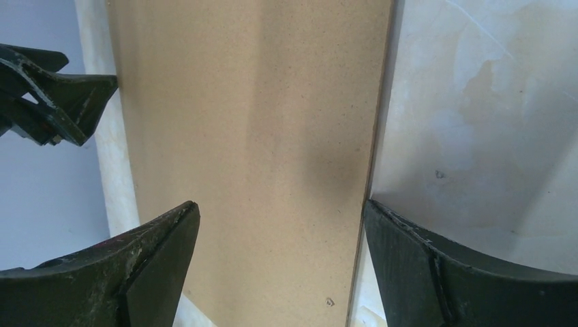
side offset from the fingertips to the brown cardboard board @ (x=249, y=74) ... 2 cm left
